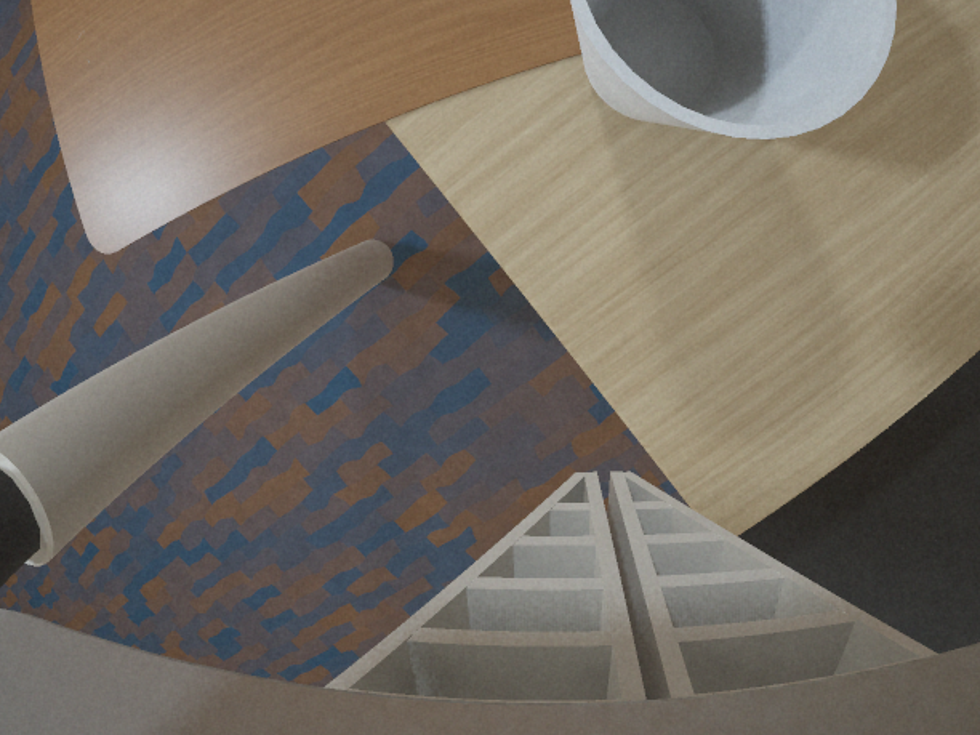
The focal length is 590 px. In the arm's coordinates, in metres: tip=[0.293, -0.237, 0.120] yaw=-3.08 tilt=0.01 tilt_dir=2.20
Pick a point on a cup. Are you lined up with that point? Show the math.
Cup: at (730, 18)
Spot straight below the gripper: (564, 296)
Gap right in the image: about 0.059 m
Gap up in the image: about 0.113 m
Image right, in the arm's axes = (cos(yaw), sin(yaw)) = (cos(-3.08), sin(-3.08)) = (-0.998, -0.062)
Image up, in the arm's axes = (-sin(yaw), cos(yaw)) = (0.062, -0.998)
Move = gap right * image right + gap up * image up = 0.059 * (-0.998, -0.062) + 0.113 * (0.062, -0.998) = (-0.052, -0.116) m
Goal = tip + move = (0.293, -0.237) + (-0.052, -0.116) = (0.241, -0.353) m
Distance to move = sqrt((-0.052)^2 + (-0.116)^2) = 0.127 m
Lined up (within 0.02 m)? 0.127 >= 0.02, so no
